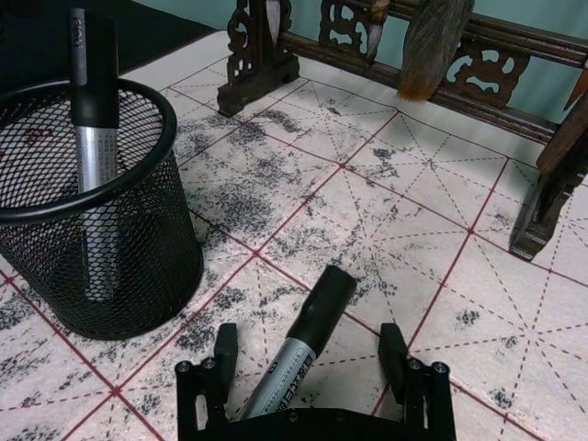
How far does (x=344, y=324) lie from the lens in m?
0.196

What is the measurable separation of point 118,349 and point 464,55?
264 millimetres

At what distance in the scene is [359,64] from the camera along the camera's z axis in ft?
0.883

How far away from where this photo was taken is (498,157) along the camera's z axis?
29.5cm

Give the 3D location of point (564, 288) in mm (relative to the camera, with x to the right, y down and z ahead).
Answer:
(162, 40, 212)

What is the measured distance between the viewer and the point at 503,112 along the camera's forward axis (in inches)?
9.09

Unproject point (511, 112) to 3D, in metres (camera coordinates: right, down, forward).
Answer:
(0.141, -0.069, 0.230)

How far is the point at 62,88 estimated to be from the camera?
6.86 inches

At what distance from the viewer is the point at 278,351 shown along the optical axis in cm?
17.5

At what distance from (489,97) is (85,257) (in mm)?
245

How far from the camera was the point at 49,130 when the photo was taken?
0.182 metres

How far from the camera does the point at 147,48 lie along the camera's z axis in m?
0.416

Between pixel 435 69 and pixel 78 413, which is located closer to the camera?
pixel 78 413

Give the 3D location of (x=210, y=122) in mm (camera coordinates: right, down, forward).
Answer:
(-71, -87, 319)

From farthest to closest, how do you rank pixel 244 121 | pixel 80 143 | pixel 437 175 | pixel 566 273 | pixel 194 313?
1. pixel 244 121
2. pixel 437 175
3. pixel 566 273
4. pixel 194 313
5. pixel 80 143

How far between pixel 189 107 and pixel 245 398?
0.852 ft

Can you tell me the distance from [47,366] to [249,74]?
10.33 inches

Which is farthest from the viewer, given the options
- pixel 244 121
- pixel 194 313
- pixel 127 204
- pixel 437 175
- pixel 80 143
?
pixel 244 121

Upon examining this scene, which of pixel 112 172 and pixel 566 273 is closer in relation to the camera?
pixel 112 172

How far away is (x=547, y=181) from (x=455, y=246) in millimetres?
76

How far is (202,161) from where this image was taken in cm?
28.3

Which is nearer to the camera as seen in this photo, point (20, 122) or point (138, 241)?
point (138, 241)

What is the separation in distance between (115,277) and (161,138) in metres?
0.063
